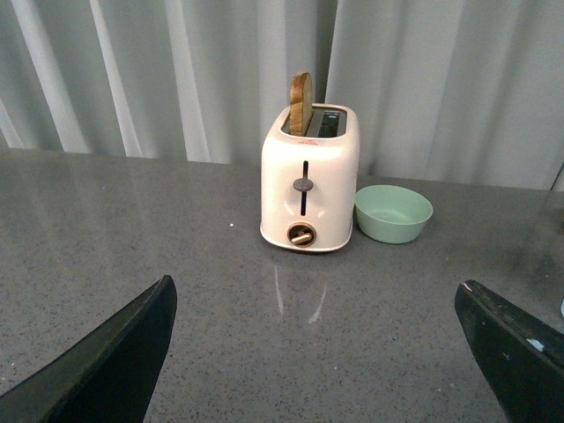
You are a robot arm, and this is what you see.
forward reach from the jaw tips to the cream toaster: 31.9 centimeters.
